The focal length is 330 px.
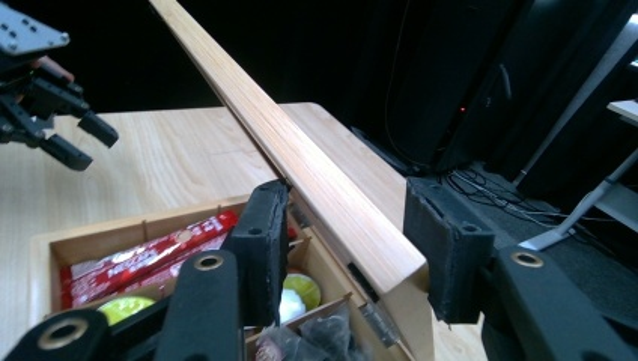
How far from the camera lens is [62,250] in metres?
0.27

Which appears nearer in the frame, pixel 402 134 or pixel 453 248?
pixel 453 248

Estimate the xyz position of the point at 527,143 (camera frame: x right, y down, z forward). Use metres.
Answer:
(1.265, -0.223, 1.968)

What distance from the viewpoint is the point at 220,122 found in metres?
0.60

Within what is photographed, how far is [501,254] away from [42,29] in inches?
16.48

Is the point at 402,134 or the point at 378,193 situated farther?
the point at 402,134

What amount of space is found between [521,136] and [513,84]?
45.7 centimetres

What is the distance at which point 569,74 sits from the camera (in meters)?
1.73

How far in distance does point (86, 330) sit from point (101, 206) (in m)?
0.40

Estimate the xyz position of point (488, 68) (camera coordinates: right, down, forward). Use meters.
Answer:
(0.765, -0.505, 1.466)

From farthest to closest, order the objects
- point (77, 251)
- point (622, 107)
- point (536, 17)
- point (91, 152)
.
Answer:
point (536, 17), point (622, 107), point (91, 152), point (77, 251)

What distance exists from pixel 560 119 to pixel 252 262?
7.372 ft

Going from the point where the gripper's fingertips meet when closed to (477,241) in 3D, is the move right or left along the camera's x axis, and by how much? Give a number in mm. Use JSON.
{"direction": "right", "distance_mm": 26}

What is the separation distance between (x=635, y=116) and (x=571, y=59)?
2.594 ft

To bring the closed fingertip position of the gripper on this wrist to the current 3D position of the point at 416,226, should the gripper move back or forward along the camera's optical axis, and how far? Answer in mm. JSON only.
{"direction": "back", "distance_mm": 21}

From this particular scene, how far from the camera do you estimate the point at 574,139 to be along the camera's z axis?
1.73 metres

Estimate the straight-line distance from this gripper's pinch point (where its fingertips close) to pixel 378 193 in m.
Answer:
0.44

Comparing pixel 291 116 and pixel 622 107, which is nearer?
pixel 291 116

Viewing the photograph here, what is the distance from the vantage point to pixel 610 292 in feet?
4.86

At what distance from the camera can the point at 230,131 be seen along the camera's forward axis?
58.8 centimetres

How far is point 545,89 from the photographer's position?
1.80 m

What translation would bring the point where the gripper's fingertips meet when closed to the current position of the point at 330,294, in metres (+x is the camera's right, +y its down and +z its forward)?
(0.002, 0.099, 0.192)

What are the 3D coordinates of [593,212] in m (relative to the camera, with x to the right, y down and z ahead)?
(1.462, 0.173, 1.724)

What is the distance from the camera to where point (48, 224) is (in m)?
0.35

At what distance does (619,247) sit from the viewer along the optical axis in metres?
1.69

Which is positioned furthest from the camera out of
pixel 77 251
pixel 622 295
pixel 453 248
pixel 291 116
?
pixel 622 295

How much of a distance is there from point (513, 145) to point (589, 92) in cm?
45.4
